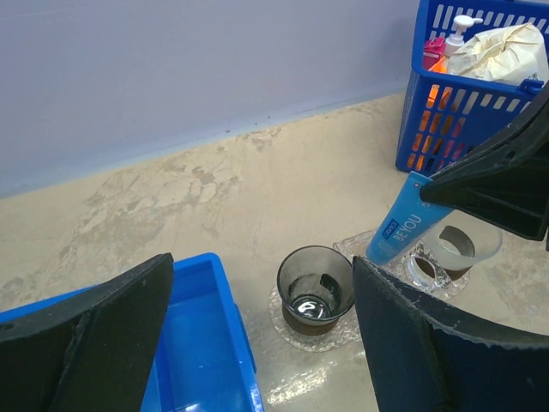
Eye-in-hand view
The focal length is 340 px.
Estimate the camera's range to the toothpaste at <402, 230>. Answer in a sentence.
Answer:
The toothpaste at <402, 230> sits 28.0 centimetres from the camera.
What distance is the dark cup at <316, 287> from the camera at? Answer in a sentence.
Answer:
The dark cup at <316, 287> has a depth from the camera of 40.1 centimetres.
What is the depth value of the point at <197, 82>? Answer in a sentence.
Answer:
The point at <197, 82> has a depth from the camera of 57.2 centimetres.
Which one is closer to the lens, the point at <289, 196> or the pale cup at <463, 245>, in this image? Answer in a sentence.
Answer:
When the point at <289, 196> and the pale cup at <463, 245> are compared by distance to the camera, the closer is the pale cup at <463, 245>.
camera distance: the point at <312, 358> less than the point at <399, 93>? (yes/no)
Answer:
yes
